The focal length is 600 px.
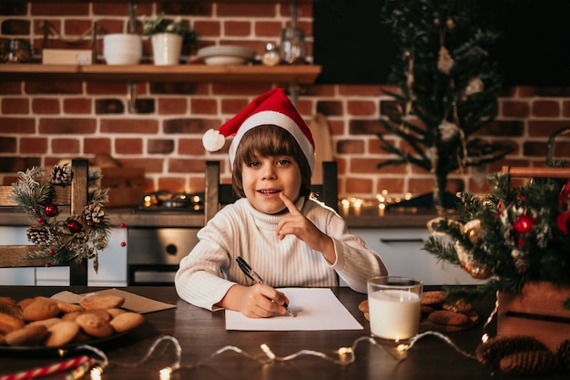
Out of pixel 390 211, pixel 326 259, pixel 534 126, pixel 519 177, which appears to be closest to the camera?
pixel 519 177

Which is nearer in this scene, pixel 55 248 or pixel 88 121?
pixel 55 248

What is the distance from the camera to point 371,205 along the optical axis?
2.53m

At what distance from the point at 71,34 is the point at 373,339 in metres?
2.19

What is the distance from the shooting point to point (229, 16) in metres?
2.58

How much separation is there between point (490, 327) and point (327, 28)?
188 cm

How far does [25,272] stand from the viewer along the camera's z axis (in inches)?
82.2

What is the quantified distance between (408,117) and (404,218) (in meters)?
0.67

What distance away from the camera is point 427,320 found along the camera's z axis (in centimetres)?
95

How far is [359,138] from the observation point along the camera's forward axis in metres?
2.61

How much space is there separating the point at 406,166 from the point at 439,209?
0.40m

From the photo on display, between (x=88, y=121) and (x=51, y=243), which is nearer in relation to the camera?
(x=51, y=243)

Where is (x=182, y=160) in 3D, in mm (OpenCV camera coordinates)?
(-444, -126, 2586)

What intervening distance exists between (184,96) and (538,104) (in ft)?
5.08

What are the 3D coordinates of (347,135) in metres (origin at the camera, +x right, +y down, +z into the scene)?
(0.27, -0.24, 2.61)

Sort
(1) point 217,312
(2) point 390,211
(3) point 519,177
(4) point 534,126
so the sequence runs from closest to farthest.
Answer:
(3) point 519,177 → (1) point 217,312 → (2) point 390,211 → (4) point 534,126

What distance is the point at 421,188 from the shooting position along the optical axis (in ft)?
8.59

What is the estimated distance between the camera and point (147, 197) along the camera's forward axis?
2.21 m

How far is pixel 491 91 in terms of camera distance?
2211mm

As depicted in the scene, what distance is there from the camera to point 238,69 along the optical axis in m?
2.35

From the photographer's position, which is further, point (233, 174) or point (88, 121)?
point (88, 121)

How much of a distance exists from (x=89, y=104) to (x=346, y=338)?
6.71 ft

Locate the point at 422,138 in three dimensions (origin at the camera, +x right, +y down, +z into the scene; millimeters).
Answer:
(547, -204, 2385)
